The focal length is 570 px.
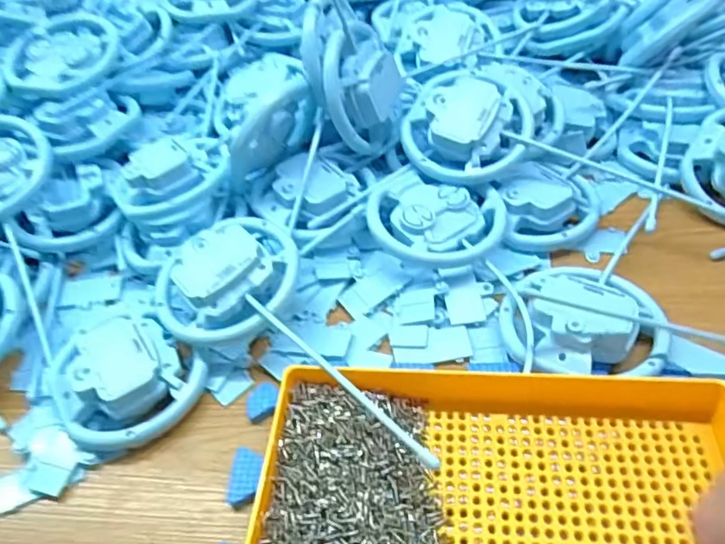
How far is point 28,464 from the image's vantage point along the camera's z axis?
357 millimetres

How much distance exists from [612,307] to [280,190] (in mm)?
259

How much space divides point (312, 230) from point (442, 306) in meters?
0.115

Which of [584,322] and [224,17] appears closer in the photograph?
[584,322]

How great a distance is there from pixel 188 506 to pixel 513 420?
0.196 metres

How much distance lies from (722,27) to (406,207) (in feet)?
1.370

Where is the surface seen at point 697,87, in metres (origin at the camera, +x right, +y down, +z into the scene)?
(0.301, -0.166, 0.509)

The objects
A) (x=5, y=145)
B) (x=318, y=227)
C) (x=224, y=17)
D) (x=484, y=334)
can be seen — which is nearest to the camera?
(x=484, y=334)

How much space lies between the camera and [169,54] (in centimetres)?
60.8

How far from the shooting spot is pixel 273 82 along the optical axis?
1.778ft

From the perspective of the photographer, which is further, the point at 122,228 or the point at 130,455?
the point at 122,228

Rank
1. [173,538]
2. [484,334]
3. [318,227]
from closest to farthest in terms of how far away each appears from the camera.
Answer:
[173,538] < [484,334] < [318,227]

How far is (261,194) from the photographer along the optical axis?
1.546 ft

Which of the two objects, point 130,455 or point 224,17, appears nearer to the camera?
point 130,455

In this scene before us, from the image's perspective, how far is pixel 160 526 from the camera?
32.5cm

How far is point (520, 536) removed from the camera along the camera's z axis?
0.285 meters

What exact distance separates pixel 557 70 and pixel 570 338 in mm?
328

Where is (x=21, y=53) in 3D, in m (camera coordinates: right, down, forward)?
(-0.337, -0.216, 0.559)

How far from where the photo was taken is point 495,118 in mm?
450

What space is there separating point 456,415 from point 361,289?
13.1cm

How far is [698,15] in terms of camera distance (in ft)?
1.611

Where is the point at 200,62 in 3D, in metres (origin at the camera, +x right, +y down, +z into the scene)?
(-0.174, -0.225, 0.608)

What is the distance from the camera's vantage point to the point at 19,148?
48.6cm
